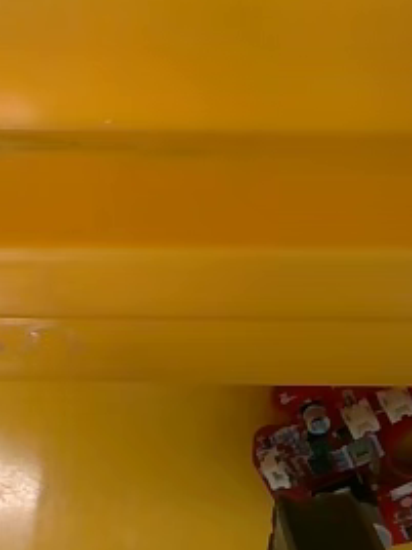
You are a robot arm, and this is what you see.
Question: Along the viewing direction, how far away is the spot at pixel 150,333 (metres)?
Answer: 0.164 m.

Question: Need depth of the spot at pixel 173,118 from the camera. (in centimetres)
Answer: 21.0 cm.

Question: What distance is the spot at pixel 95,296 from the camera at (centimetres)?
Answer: 15.9 cm.

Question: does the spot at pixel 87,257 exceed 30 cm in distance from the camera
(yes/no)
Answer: No.

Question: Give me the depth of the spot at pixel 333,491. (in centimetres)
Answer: 25.7 cm.

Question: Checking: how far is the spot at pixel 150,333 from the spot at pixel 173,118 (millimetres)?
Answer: 70 mm.

